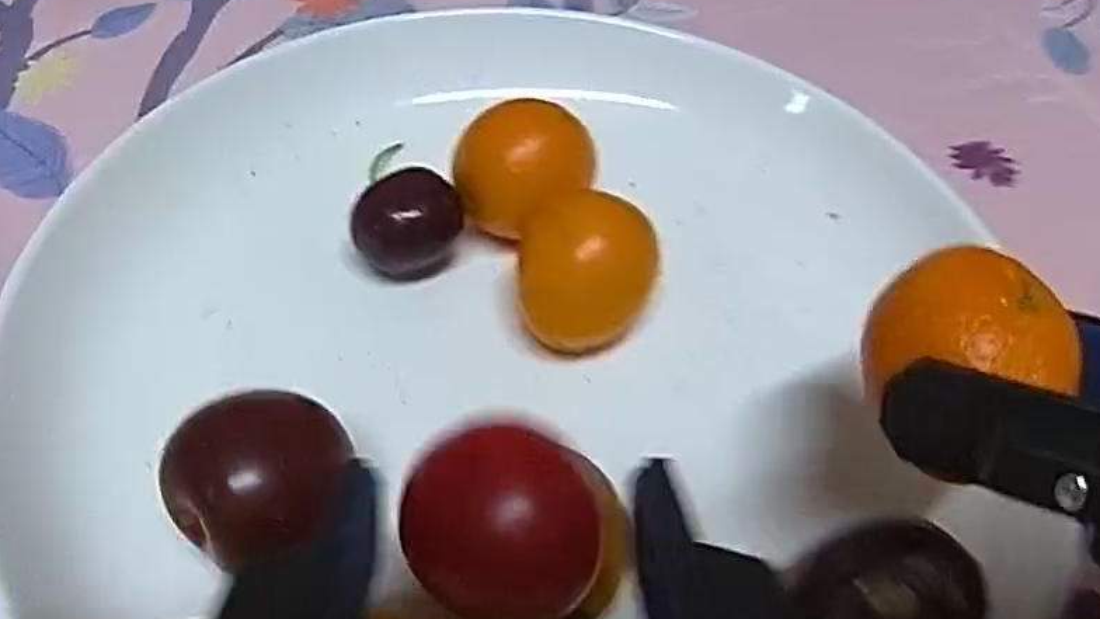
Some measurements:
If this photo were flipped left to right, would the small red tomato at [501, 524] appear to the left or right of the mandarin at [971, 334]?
Right

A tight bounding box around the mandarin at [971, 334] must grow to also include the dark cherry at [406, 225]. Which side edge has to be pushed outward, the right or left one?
Left

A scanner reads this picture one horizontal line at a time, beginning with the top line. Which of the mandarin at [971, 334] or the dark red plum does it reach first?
The mandarin

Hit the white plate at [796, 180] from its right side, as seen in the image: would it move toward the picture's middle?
Yes

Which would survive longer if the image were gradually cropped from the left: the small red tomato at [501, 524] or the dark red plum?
The small red tomato

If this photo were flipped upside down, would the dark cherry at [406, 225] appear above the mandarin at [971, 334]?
No

